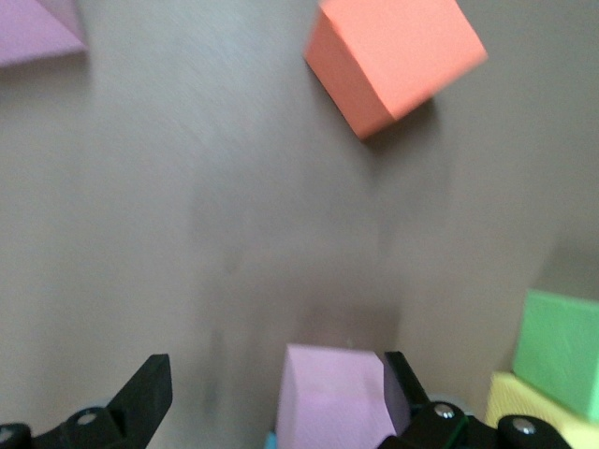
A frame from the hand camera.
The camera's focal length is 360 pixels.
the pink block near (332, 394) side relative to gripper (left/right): right
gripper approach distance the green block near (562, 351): 2.0 inches
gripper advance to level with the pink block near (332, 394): 0.4 inches
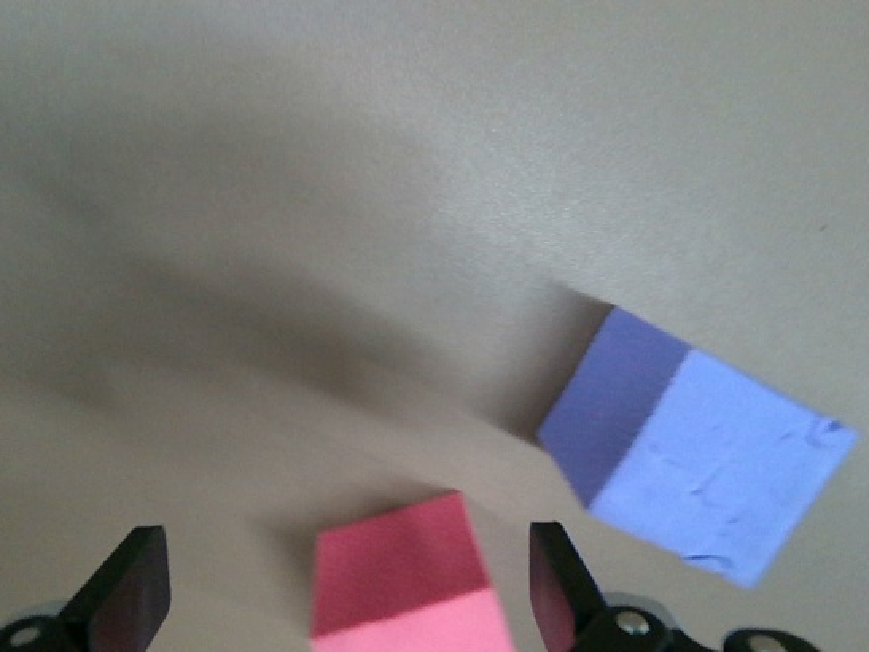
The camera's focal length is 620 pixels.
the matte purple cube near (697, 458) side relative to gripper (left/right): right
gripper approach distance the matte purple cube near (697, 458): 0.7 inches
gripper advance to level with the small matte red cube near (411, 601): 1.0 inches
